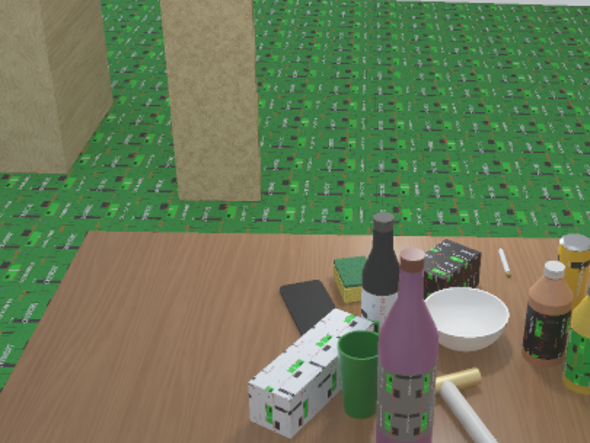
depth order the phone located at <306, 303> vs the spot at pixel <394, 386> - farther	the phone located at <306, 303>
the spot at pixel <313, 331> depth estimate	1.36 metres
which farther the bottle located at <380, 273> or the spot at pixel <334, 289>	the spot at pixel <334, 289>
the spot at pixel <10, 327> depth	2.74 metres
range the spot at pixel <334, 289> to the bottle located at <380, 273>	0.25 metres
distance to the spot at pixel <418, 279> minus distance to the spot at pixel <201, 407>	-0.23 metres
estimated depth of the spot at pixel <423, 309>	1.12 metres
